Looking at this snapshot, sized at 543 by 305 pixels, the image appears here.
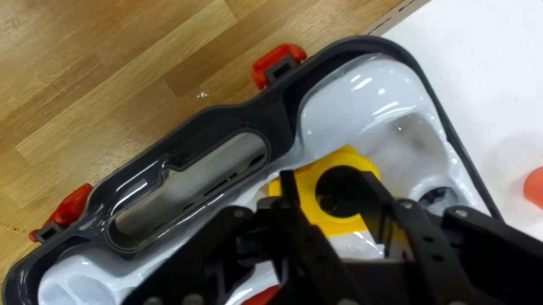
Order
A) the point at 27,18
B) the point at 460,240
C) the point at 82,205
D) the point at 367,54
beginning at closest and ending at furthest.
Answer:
1. the point at 460,240
2. the point at 367,54
3. the point at 82,205
4. the point at 27,18

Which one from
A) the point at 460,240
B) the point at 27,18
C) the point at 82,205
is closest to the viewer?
the point at 460,240

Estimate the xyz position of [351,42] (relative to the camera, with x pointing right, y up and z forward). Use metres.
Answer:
(0.039, 0.055, 0.153)

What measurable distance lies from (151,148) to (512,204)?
249 millimetres

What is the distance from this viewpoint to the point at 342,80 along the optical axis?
14.7cm

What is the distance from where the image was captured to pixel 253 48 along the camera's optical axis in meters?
0.287

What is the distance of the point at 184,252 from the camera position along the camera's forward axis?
97mm

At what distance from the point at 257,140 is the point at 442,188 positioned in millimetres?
104

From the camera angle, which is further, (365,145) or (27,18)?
(27,18)

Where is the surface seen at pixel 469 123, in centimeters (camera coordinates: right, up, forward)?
(13.1, 2.0, 20.7)

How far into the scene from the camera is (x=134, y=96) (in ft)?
0.962

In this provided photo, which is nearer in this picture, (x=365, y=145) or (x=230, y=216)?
(x=230, y=216)

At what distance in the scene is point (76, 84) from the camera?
28.9cm

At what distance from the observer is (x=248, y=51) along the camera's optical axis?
0.287 meters

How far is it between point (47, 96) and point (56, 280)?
0.192m

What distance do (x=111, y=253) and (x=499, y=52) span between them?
0.260 metres

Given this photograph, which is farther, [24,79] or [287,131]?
[24,79]

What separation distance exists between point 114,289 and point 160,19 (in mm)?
223

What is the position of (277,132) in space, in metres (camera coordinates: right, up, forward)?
(0.003, 0.011, 0.160)

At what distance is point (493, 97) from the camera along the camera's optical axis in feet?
0.665

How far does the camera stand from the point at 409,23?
184mm

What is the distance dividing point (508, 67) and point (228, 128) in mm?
181

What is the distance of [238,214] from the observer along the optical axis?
0.118 meters
